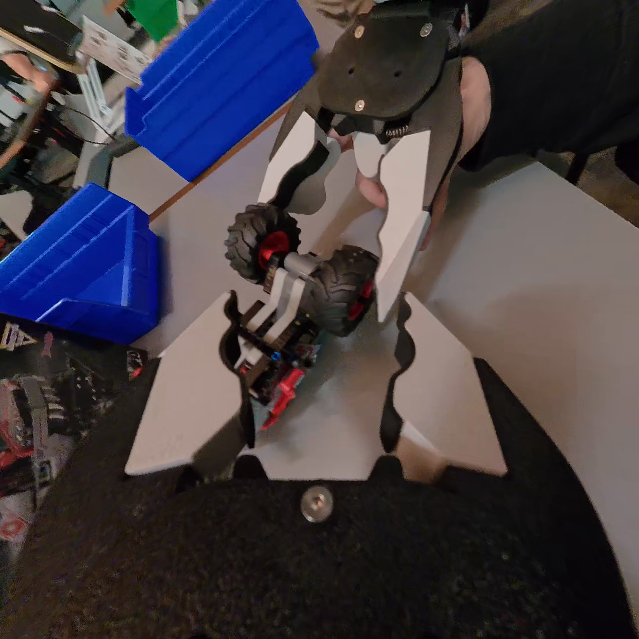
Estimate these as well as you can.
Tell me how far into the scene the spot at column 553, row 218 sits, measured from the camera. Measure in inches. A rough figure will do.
8in
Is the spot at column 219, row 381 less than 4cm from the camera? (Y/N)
N
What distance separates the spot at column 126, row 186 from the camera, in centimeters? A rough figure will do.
59cm
